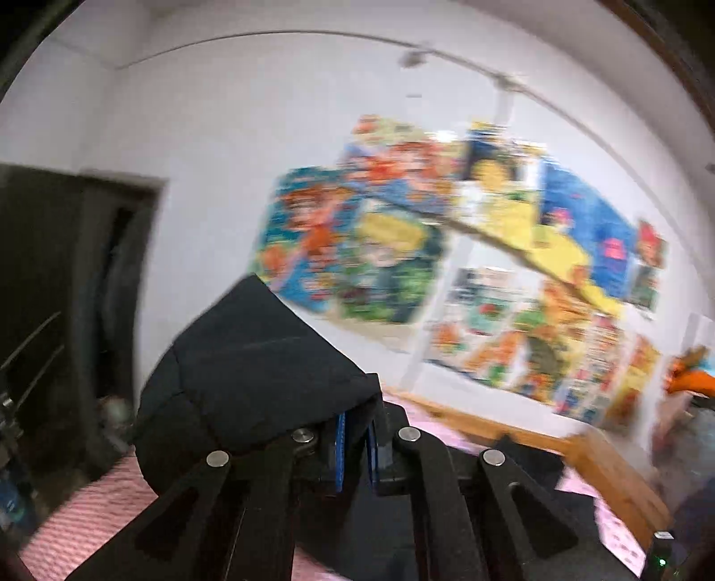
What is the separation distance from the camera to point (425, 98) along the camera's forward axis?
62.3 cm

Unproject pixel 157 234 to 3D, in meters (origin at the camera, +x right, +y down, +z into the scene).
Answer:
(-0.713, -0.275, 0.793)

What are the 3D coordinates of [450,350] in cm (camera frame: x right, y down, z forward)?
(26.9, 10.9, 72.7)

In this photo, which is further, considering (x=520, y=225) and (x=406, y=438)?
(x=520, y=225)

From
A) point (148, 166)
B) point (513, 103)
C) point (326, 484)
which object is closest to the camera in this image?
point (326, 484)

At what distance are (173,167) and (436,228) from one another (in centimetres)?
92.4

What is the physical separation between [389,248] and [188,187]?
0.70 m

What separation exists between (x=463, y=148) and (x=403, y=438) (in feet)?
2.63

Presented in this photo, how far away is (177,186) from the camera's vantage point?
29.73 inches

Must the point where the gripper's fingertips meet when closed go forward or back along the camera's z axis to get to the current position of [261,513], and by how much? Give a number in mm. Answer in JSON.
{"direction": "back", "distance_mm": 87}

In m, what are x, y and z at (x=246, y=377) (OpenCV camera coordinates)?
(-0.053, 0.033, 0.127)

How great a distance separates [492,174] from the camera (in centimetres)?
62.6

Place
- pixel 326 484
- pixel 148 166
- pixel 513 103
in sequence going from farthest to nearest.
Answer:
pixel 148 166 > pixel 513 103 > pixel 326 484

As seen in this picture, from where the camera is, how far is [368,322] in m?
0.74

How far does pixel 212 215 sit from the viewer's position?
75.5 cm

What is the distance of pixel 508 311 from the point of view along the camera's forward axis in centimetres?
69.1

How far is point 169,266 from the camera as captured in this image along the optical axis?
2.635ft

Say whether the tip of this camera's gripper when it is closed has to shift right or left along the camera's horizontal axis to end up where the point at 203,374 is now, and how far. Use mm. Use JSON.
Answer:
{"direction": "left", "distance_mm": 75}

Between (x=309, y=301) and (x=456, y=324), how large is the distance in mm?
407

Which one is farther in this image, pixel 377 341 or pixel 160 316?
pixel 160 316

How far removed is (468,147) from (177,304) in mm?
1050

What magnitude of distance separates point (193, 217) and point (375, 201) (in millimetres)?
590

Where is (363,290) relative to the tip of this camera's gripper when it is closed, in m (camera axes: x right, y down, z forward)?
(0.028, -0.087, 0.599)

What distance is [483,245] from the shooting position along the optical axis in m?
0.67

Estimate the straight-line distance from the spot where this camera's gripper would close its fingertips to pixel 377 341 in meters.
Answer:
0.62

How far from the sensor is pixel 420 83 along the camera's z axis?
614 millimetres

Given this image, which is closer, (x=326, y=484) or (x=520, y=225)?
(x=326, y=484)
